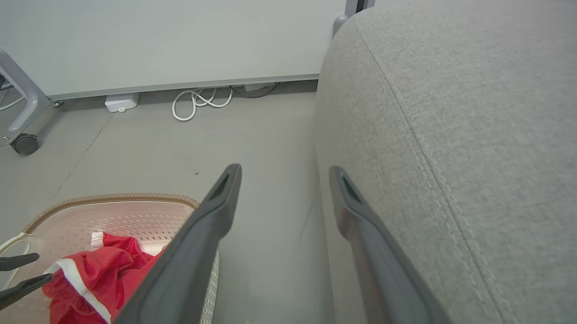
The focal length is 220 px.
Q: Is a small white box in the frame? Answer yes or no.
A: Yes
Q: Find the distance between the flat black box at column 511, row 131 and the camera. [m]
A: This image doesn't seem to have a flat black box in it.
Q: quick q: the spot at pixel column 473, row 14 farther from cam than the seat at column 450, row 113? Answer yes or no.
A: Yes
